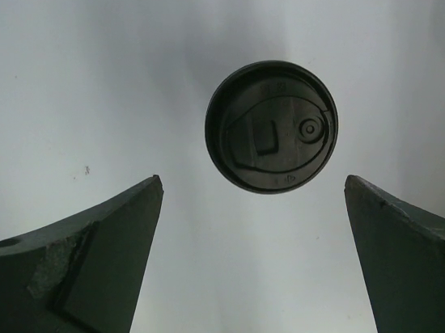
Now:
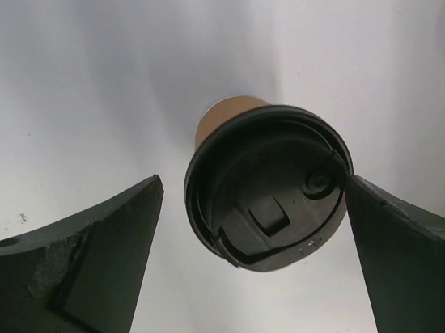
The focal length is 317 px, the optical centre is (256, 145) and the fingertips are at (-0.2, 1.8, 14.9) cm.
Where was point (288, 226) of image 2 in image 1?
[275, 154]
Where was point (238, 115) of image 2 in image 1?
[247, 68]
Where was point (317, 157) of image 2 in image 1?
[311, 109]
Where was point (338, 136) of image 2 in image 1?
[331, 99]
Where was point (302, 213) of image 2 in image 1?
[289, 147]
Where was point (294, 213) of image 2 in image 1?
[284, 144]
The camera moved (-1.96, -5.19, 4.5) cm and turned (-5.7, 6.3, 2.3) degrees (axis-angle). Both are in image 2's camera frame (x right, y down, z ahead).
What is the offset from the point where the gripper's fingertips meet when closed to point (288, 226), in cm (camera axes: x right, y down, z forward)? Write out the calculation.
Match in image 1: (275, 154)
Lens distortion: small
Corrected for the turn = (275, 154) rotated by (5.7, -6.3, -2.3) degrees = (240, 122)
Parallax in y = 122 - 226 = -104 px
Pixels from centre = 122 - 145 = -23 px
Depth = (focal length * move down - pixels from centre * move ahead) / parallax = (317 * (-5.19) - (-23) * 4.5) / (-104) = (-1645.23 - (-103.5)) / (-104) = -1541.73 / (-104) = 14.8 cm
Right of the camera = (x - centre x) * depth / focal length = (288 - 256) * 14.8 / 317 = 1.5 cm
Down from the camera = (y - centre y) * depth / focal length = (226 - 145) * 14.8 / 317 = 3.8 cm
Offset = (right, down, depth) - fingertips = (1.5, 3.8, 14.8) - (-0.2, 1.8, 14.9) = (1.7, 2.0, -0.1) cm
Between the fingers? maybe
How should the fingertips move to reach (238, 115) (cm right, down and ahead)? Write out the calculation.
Match in image 1: (247, 68)
Lens distortion: small
Corrected for the turn = (247, 68) rotated by (5.7, -6.3, -2.3) degrees = (207, 34)
Parallax in y = 34 - 115 = -81 px
Pixels from centre = 34 - 145 = -111 px
Depth = (focal length * move down - pixels from centre * move ahead) / parallax = (317 * (-5.19) - (-111) * 4.5) / (-81) = (-1645.23 - (-499.5)) / (-81) = -1145.73 / (-81) = 14.1 cm
Right of the camera = (x - centre x) * depth / focal length = (238 - 256) * 14.1 / 317 = -0.8 cm
Down from the camera = (y - centre y) * depth / focal length = (115 - 145) * 14.1 / 317 = -1.3 cm
Offset = (right, down, depth) - fingertips = (-0.8, -1.3, 14.1) - (-0.2, 1.8, 14.9) = (-0.6, -3.1, -0.8) cm
Between the fingers? no
